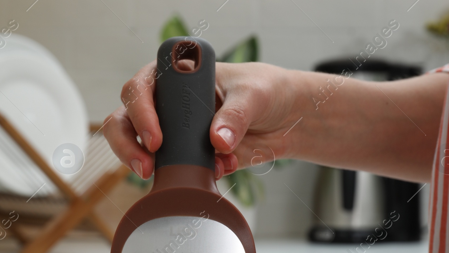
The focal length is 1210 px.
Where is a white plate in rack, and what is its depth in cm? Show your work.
Pixel: (23, 107)
Opposite edges: (8, 38), (35, 193)
Apparent span = √((35 - 8)² + (193 - 38)²) = 157 px
Real span ≈ 21.3 cm
Depth = focal length · real span / apparent span = 1210 · 21.3 / 157 = 164.2 cm
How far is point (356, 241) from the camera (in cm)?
172.8
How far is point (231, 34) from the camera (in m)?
1.863
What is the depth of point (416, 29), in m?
1.877
